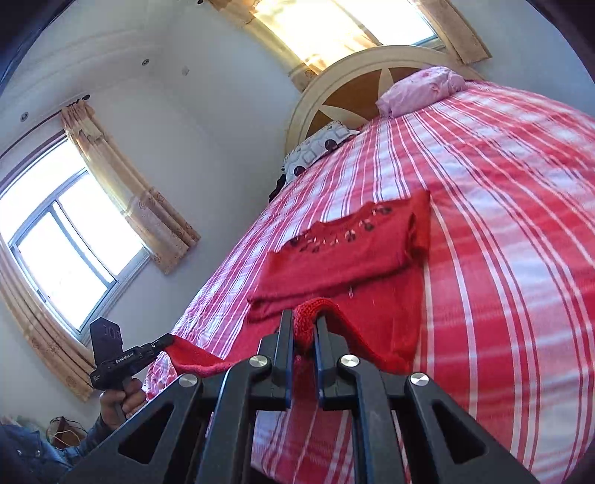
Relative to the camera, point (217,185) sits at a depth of 2.0 m.
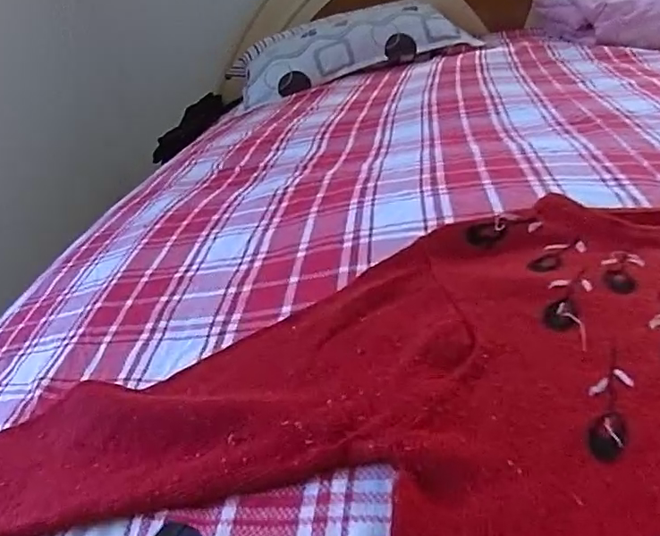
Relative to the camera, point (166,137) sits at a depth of 1.7 m.
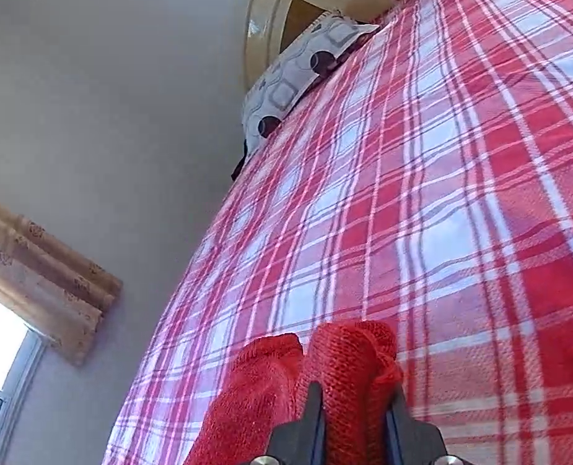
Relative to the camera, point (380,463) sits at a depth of 0.1 m.
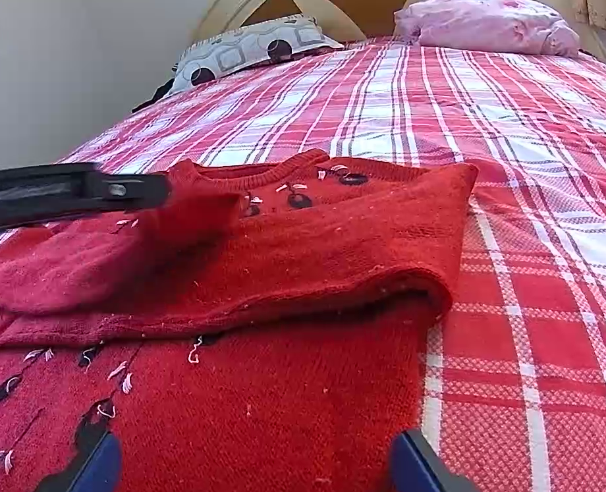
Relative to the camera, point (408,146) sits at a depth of 0.4 m.
